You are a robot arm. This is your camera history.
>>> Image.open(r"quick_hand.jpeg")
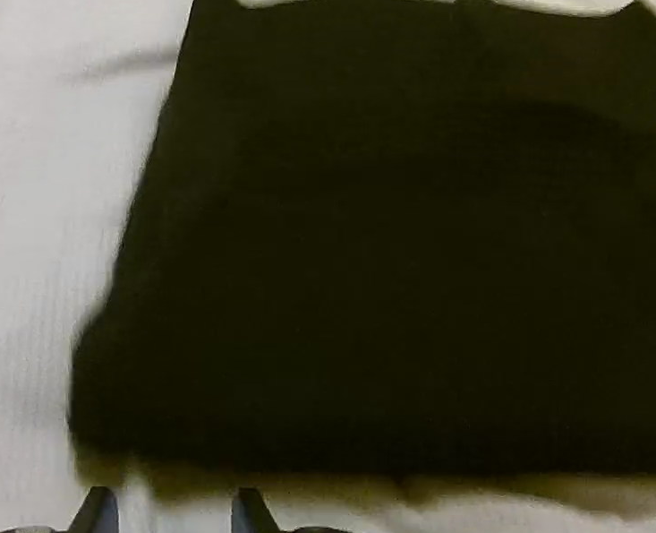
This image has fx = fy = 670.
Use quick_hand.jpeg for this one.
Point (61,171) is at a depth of 286mm.
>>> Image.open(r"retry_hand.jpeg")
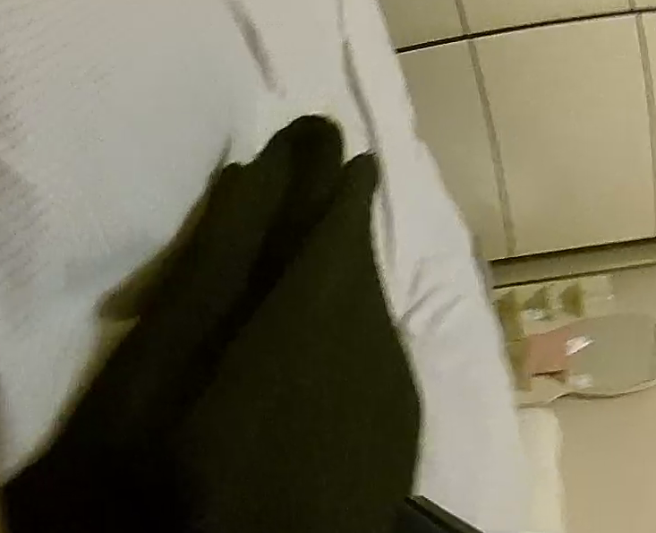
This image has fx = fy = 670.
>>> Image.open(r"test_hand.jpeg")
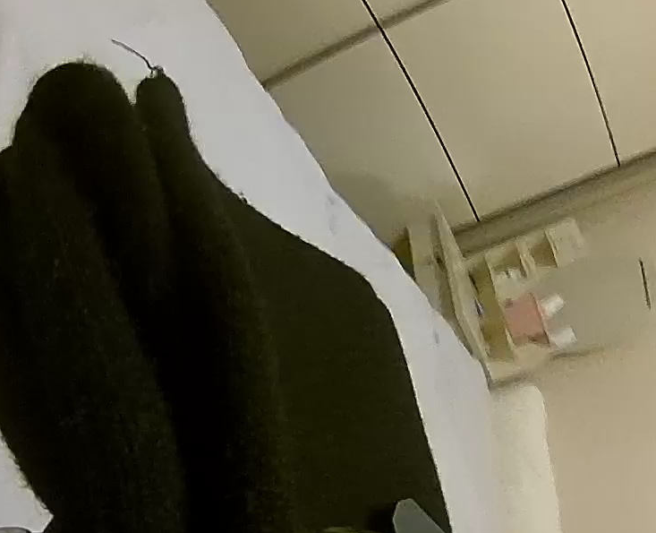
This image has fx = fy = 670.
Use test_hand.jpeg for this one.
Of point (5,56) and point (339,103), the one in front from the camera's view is point (5,56).
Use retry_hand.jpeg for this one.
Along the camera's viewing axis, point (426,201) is 1188mm out.
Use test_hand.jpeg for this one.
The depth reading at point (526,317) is 2194mm.
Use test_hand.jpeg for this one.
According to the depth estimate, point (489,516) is 1358mm from the camera.
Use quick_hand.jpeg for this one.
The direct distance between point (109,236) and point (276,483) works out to 123mm.
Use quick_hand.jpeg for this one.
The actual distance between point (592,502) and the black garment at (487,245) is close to 98mm.
